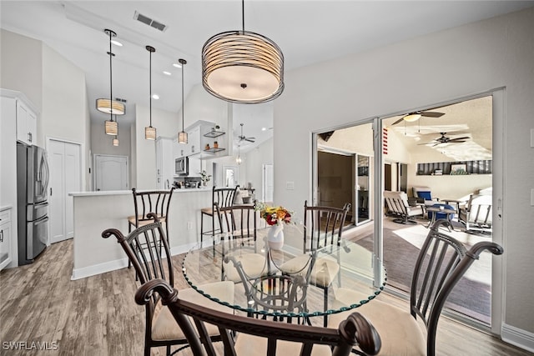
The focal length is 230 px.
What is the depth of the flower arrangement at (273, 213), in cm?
180.4
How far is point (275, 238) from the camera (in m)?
1.86
